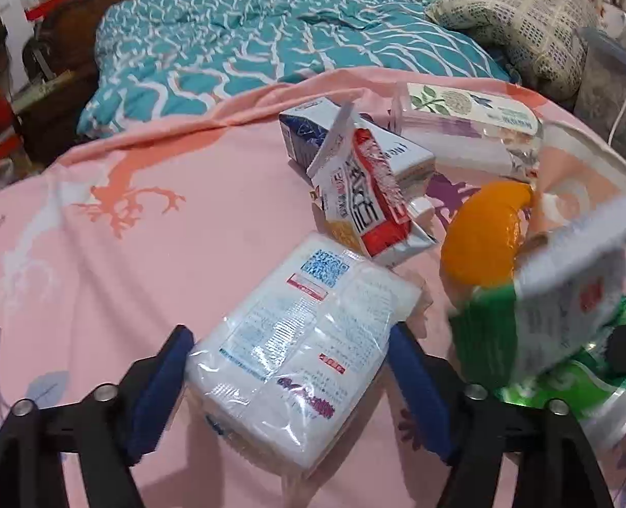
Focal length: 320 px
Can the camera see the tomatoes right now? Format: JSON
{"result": false}

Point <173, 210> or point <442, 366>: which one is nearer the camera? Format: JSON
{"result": "point <442, 366>"}

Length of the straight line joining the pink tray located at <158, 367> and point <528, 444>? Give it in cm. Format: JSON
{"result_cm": null}

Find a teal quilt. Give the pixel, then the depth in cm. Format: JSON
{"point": [275, 40], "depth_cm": 65.2}

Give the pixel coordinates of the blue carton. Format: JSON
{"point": [306, 133]}

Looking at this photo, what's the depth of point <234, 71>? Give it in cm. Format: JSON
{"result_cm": 44.4}

